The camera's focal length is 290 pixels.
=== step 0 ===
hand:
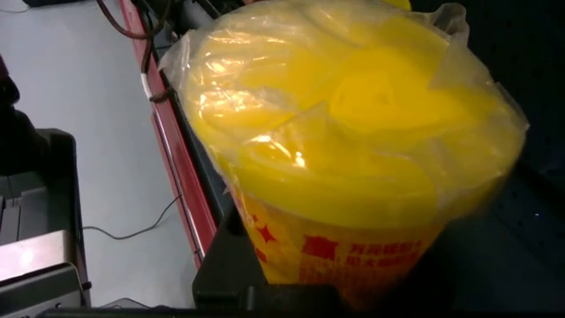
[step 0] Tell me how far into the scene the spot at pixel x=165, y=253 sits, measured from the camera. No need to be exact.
Approx. 115cm.

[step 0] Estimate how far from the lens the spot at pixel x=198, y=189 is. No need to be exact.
Approx. 32cm.

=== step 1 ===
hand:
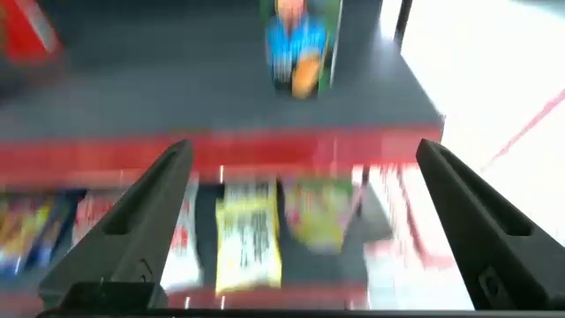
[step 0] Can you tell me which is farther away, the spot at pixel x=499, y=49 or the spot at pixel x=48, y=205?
The spot at pixel x=48, y=205.

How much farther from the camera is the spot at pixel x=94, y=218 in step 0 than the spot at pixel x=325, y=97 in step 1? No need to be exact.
89cm.

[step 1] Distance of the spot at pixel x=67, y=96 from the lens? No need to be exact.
Approx. 34cm.

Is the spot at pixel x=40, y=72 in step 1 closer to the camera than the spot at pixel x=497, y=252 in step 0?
No.

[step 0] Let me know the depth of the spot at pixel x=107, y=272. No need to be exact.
Approx. 111cm.

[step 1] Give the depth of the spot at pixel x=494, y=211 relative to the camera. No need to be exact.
Approx. 8cm.

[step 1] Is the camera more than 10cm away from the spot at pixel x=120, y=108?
Yes.

